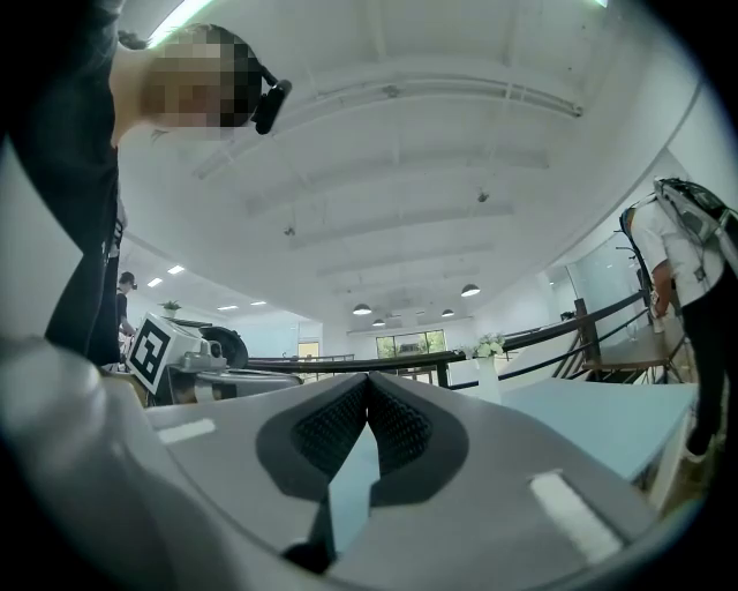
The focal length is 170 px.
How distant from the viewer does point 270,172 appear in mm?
2161

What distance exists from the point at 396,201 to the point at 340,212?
1111mm

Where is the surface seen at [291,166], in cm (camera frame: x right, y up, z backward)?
(-118.4, 182.8, -216.4)

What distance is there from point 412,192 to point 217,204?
3.40 meters

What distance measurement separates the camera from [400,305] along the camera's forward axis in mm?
6992

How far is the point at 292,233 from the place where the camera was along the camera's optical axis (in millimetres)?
2542

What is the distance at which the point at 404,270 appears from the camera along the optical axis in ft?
17.81

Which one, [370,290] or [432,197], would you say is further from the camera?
[370,290]

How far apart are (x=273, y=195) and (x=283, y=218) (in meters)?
0.60

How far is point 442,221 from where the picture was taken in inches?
141.61

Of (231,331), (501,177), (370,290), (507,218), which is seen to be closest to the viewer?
(231,331)

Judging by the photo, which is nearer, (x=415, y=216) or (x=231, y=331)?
(x=231, y=331)

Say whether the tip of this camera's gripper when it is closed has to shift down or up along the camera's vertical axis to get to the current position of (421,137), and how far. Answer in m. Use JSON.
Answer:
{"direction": "up", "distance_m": 2.175}

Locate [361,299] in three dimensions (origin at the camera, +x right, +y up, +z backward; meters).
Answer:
(-0.348, -0.396, -6.702)

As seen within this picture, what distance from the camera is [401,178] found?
8.206ft

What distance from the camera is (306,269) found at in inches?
192.23

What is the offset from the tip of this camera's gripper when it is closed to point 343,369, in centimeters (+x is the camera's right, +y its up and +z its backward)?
(-18.0, -49.7, -101.3)

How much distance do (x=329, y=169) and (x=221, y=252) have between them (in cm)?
229.1

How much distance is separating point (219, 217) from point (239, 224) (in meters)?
0.42

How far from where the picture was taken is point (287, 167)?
2.16 metres

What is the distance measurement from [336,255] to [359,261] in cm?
73.6

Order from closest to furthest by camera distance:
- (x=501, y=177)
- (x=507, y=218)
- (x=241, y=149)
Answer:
(x=241, y=149) → (x=501, y=177) → (x=507, y=218)

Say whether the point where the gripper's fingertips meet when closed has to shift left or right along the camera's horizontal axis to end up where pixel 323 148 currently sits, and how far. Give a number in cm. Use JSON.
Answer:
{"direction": "left", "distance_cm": 64.5}

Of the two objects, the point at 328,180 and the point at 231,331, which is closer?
the point at 231,331

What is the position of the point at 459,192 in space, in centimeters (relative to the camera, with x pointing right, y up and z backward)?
(171.9, 187.6, -291.1)

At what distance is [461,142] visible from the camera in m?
1.96

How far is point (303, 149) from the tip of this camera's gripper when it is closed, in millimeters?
2853
